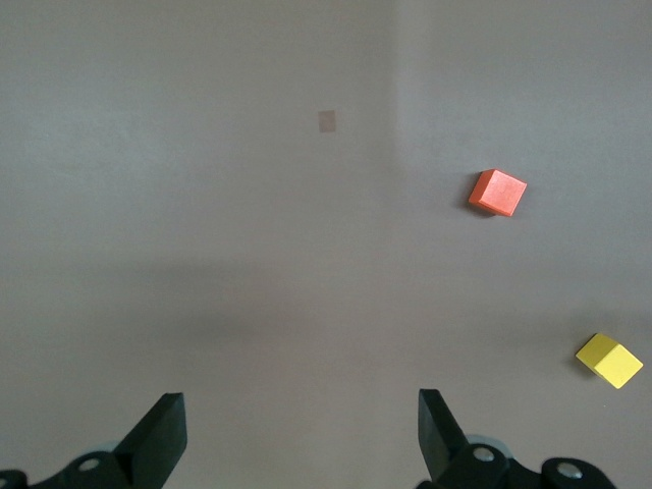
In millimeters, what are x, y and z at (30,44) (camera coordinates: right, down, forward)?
(-426, -292, 560)

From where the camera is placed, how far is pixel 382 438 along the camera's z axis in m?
0.63

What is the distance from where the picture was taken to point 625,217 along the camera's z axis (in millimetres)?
571

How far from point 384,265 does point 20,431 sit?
64.8cm

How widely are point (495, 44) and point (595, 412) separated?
22.60 inches

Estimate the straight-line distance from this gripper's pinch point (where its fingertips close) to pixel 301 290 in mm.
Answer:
434

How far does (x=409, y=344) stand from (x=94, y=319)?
19.31 inches

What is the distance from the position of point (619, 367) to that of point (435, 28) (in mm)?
542

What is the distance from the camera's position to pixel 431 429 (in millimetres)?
133

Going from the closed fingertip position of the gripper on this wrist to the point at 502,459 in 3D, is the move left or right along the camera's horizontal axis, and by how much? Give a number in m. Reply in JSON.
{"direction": "right", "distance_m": 0.054}

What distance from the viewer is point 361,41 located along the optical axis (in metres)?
0.55

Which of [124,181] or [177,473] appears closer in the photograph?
[124,181]

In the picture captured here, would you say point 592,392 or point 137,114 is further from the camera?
point 592,392

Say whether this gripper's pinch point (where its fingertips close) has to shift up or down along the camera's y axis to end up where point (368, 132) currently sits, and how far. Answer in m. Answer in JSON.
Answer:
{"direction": "up", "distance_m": 0.228}

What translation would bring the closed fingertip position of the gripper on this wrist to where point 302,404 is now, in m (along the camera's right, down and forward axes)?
(-0.033, 0.184, 0.457)

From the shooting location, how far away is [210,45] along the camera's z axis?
0.55 meters

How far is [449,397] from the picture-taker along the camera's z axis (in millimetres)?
614

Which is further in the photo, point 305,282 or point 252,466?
point 252,466

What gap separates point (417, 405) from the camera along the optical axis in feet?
2.02

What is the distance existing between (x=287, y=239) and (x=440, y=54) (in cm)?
34.0

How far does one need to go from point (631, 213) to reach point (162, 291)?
2.317ft

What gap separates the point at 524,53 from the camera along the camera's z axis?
54.5cm

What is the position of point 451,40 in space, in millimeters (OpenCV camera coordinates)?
(170, -291, 545)

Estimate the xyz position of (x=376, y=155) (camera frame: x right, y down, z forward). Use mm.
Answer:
(68, -135, 568)

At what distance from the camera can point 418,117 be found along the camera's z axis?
56.0 centimetres
